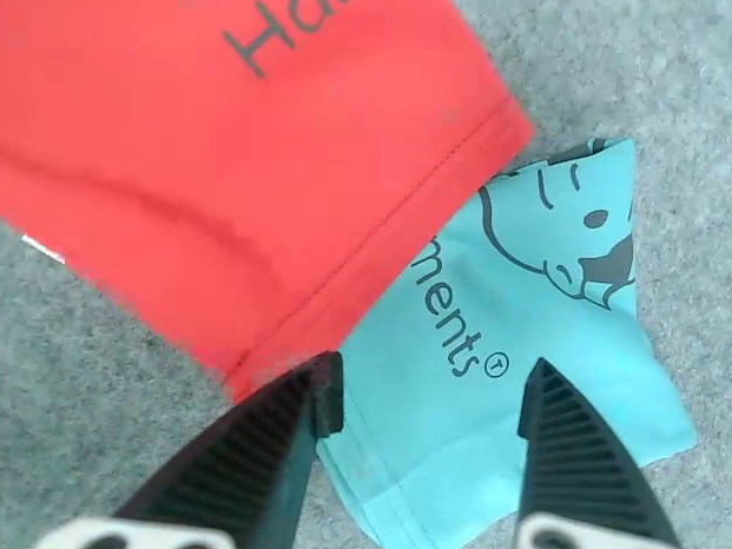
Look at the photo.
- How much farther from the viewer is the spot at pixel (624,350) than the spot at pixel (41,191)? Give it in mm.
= 73
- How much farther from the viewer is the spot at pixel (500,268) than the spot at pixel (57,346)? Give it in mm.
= 32
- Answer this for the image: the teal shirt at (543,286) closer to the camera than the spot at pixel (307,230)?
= No.
